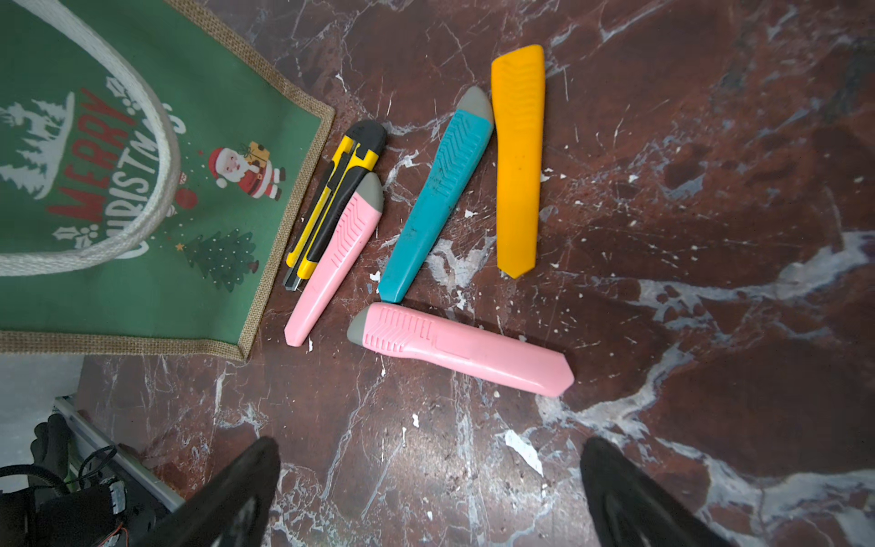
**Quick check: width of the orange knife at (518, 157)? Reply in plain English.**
The orange knife at (518, 157) is roughly 2.8 centimetres across.

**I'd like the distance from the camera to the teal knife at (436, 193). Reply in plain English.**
Seen from the camera, the teal knife at (436, 193) lies at a depth of 22.0 centimetres.

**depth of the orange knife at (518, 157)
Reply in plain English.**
The distance between the lens and the orange knife at (518, 157) is 19.5 centimetres.

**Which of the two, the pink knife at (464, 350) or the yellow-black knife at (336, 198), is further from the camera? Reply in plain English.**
From the camera's viewpoint, the farther of the pink knife at (464, 350) and the yellow-black knife at (336, 198) is the yellow-black knife.

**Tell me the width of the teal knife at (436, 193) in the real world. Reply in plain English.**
The breadth of the teal knife at (436, 193) is about 2.7 centimetres.

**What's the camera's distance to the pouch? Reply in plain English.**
Relative to the camera, the pouch sits at a depth of 22.9 centimetres.

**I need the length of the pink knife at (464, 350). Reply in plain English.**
Lengthwise, the pink knife at (464, 350) comes in at around 15.3 centimetres.

